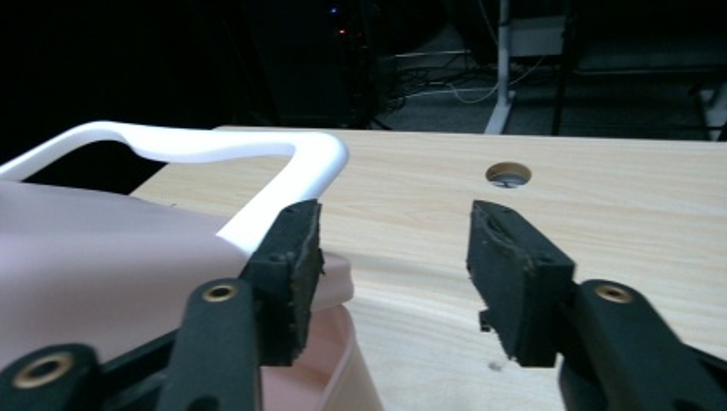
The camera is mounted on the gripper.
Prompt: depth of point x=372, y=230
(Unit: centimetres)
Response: 40.8cm

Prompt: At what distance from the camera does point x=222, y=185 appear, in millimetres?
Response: 545mm

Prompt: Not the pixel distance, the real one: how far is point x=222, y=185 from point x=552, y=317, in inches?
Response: 21.1in

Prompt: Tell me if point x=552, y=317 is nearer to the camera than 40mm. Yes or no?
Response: no

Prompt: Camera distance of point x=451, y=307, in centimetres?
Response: 31.8cm

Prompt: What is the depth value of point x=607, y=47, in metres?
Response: 1.032m

